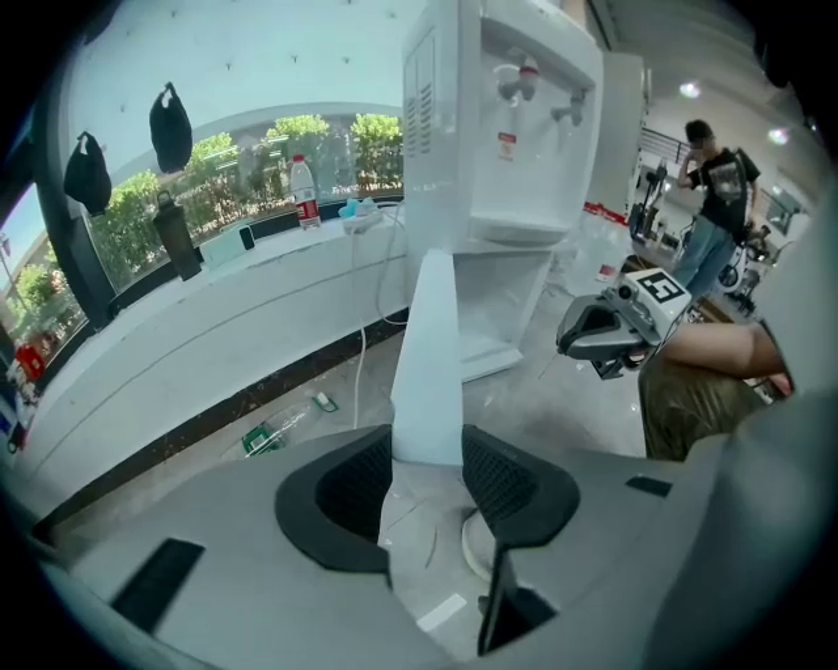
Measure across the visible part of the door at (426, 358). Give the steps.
Real span ≈ 3.9 cm
Edge pixels: (398, 358), (460, 358)
Span in the image = 460 − 398 = 62 px
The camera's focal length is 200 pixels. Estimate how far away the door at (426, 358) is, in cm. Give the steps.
Depth = focal length × real span / span in the image = 200 × 3.9 / 62 = 12.6 cm
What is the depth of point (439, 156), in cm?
23.3
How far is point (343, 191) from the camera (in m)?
0.632
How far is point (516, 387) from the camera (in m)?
0.559
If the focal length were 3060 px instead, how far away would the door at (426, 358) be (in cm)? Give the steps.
Depth = focal length × real span / span in the image = 3060 × 3.9 / 62 = 192.5 cm
